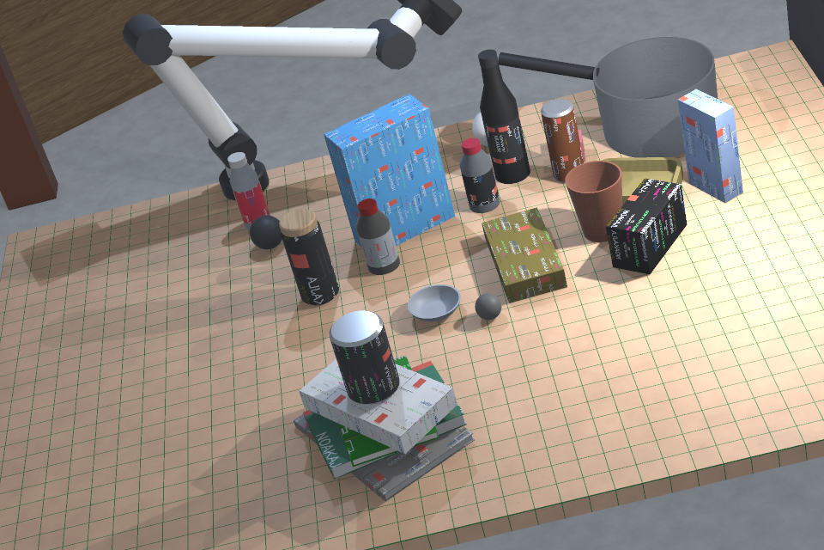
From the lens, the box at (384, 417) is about 2.13 metres away.
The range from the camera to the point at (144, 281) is 2.66 metres.
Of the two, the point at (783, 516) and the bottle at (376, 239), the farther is the point at (783, 516).
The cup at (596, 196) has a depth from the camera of 2.41 metres.
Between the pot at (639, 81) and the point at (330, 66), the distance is 2.25 metres.
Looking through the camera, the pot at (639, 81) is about 2.75 metres away.
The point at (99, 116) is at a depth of 4.96 metres.
